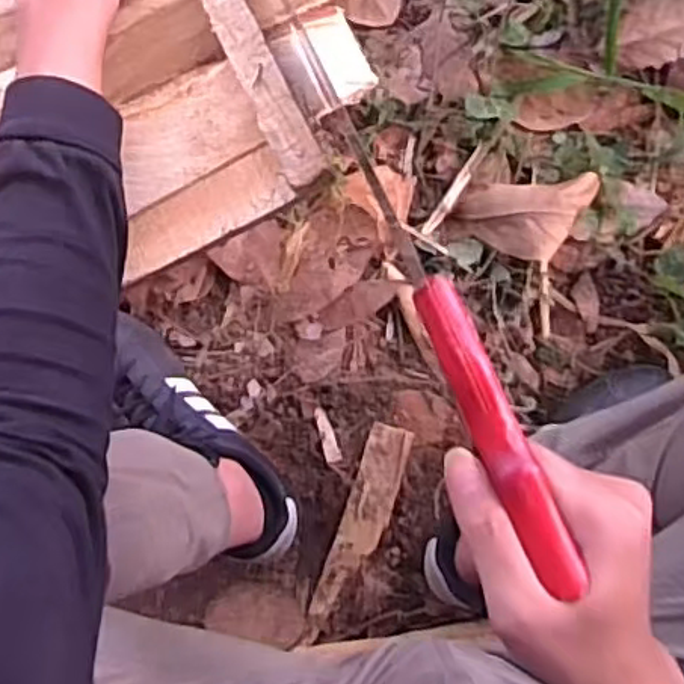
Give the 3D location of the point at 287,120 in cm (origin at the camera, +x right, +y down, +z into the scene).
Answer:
(-2.9, -11.7, 45.1)

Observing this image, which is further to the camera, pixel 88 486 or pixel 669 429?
pixel 669 429

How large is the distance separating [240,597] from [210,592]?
2.9 cm

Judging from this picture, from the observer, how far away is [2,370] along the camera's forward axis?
41.0 cm

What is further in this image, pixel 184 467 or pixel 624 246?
pixel 624 246

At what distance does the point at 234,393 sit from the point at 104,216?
1.219ft

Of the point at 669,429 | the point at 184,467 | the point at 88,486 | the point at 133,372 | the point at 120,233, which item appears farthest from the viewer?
the point at 133,372

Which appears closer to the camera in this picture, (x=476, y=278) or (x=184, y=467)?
(x=184, y=467)

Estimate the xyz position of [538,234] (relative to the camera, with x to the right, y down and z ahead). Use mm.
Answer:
(165, -91, 739)

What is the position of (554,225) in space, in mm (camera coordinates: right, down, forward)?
(179, -99, 738)

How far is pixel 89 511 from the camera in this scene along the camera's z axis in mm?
404

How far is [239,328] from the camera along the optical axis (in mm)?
791

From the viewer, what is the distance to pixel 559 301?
0.782m

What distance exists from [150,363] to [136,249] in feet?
0.962

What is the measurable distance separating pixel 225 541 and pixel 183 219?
296mm

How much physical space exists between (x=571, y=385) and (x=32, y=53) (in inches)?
21.63

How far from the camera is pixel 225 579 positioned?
820mm

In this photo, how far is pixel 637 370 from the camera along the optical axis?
2.545 feet

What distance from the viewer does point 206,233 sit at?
47.0 centimetres

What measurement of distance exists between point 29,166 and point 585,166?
50.8cm

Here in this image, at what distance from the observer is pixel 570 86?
76.8 cm

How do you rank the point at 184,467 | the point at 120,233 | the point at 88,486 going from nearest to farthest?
the point at 88,486 < the point at 120,233 < the point at 184,467

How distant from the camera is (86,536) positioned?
0.394 meters
